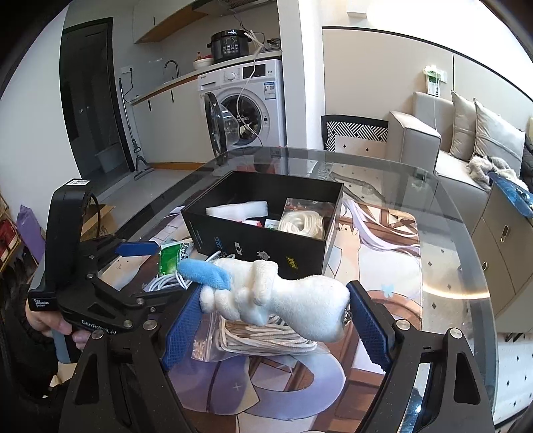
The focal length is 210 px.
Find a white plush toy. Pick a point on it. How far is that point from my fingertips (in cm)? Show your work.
Where the fingertips would meet: at (278, 286), depth ≈ 12.9 cm
White plush toy: at (286, 301), depth ≈ 9.8 cm
Forward = object depth - fingertip depth = 9.8 - 12.9 = -3.1 cm
Right of the fingertips ≈ 0.4 cm
Down from the fingertips ≈ -0.1 cm
Distance = sqrt(forward^2 + right^2 + down^2) = sqrt((-3.1)^2 + 0.4^2 + (-0.1)^2) = 3.1 cm
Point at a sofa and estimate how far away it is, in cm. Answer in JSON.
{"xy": [431, 114], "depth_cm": 92.7}
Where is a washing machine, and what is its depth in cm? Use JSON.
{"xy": [247, 103], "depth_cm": 106.8}
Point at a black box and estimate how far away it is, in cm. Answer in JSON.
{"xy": [266, 246], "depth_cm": 20.6}
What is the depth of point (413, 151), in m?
0.691
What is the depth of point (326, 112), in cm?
141.5
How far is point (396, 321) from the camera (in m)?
0.071
